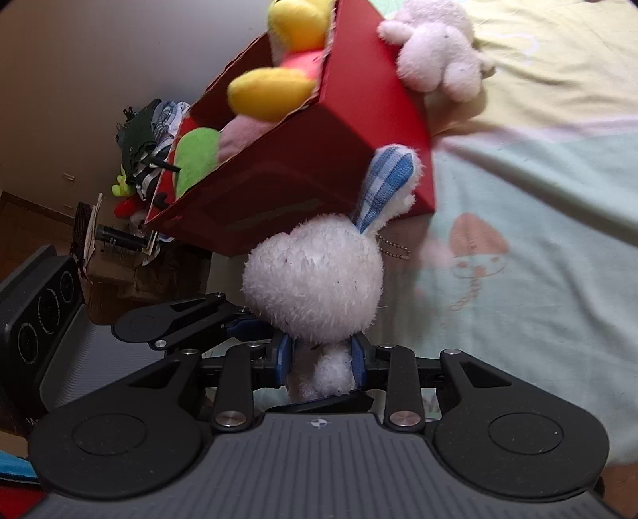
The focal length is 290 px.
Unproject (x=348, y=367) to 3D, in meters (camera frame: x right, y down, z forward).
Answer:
(0.011, 0.044, 0.115)

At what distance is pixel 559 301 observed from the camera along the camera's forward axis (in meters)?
0.131

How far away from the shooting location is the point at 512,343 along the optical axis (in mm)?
145

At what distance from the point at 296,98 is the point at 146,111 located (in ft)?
2.652

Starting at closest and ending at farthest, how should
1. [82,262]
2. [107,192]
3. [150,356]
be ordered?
[150,356] → [82,262] → [107,192]

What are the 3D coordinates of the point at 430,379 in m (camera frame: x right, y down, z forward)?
(0.036, 0.039, 0.086)

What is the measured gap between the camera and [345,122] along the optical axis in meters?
0.134

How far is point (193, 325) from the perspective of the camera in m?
0.172

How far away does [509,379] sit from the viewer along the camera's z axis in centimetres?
6.6

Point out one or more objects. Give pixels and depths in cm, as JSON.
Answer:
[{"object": "red box", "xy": [319, 131], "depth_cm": 14.2}, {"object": "bed", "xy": [538, 199], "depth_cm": 15.3}]

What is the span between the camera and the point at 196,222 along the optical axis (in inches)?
10.86

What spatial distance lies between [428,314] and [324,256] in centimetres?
10.7

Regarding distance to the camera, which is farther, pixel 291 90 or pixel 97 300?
pixel 97 300

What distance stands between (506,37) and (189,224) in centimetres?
37.8

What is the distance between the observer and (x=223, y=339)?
0.593 ft

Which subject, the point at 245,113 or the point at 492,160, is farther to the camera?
the point at 492,160

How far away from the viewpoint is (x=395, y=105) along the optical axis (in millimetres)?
181

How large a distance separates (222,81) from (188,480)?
1.266ft
